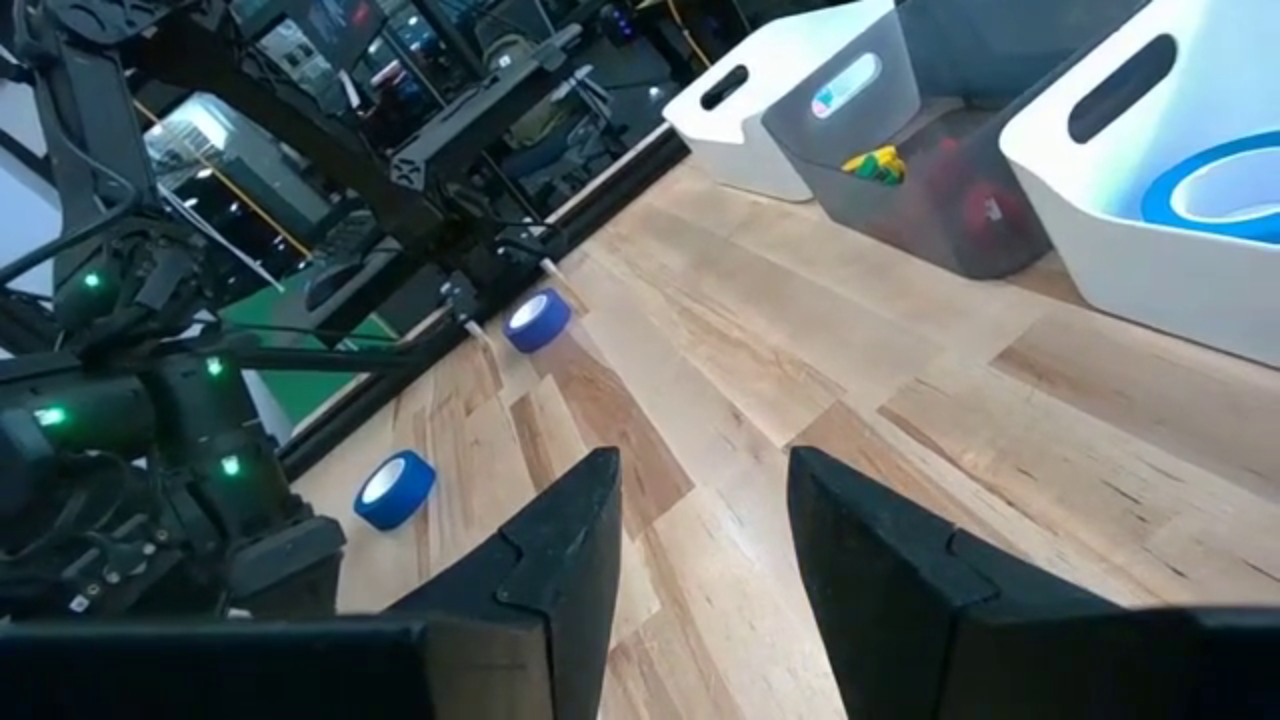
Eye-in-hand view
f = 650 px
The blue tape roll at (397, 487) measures 2.4 inches across.
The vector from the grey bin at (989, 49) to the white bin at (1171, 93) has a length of 6.1 inches.
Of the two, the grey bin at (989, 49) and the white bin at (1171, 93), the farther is the grey bin.
